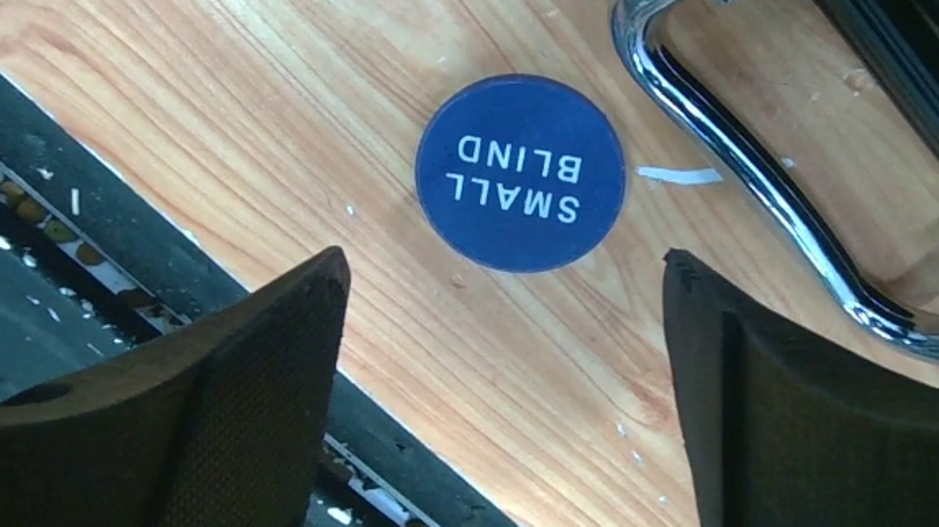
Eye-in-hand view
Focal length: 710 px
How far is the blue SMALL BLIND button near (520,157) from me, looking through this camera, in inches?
6.1in
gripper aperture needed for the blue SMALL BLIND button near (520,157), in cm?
4.7cm
